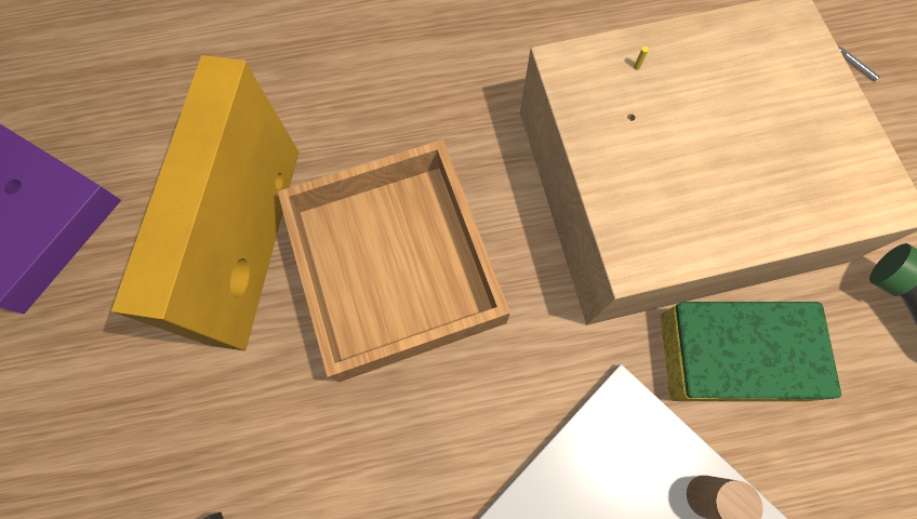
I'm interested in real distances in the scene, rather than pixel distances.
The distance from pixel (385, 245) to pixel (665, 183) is 0.179 metres.
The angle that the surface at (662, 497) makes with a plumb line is 90°.
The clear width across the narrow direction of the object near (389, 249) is 0.101 metres.
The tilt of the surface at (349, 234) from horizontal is 0°.
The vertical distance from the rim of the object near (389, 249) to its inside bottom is 0.026 metres.
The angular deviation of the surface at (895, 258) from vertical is 0°.
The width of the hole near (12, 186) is 0.011 metres.
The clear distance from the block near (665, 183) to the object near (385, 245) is 0.050 metres.
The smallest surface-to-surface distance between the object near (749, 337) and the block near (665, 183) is 0.004 metres.
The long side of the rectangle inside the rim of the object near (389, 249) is 0.113 metres.
